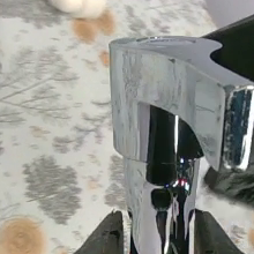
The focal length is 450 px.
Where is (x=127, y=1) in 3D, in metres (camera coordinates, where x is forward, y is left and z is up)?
(0.596, -0.002, 0.159)

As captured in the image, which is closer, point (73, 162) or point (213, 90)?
point (213, 90)

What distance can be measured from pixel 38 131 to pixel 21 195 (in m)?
0.066

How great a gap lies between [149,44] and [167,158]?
3.0cm

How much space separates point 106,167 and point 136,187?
34.5cm

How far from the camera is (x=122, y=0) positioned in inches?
23.17

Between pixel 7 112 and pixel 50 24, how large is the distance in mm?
123

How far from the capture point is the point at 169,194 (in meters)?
0.114

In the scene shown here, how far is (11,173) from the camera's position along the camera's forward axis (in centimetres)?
38.3

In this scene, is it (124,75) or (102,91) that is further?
(102,91)

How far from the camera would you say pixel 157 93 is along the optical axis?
0.110 m

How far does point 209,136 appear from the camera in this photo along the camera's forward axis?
9.4 centimetres

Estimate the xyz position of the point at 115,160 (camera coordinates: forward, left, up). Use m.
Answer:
(0.473, 0.011, -0.036)

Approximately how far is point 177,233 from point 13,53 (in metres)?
0.353

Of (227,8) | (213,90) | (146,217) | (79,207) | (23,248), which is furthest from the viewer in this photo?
(227,8)

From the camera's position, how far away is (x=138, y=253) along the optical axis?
11.3 centimetres

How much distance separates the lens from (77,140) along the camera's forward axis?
44.8 cm

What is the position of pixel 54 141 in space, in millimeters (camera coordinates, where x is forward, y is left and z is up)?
(427, 66, -14)

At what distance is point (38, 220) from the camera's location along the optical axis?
1.254ft

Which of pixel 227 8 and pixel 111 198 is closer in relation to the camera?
pixel 111 198

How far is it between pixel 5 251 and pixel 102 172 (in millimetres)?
133

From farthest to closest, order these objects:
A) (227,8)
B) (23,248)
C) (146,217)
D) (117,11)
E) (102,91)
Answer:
(227,8) → (117,11) → (102,91) → (23,248) → (146,217)

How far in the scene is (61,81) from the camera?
0.462 m
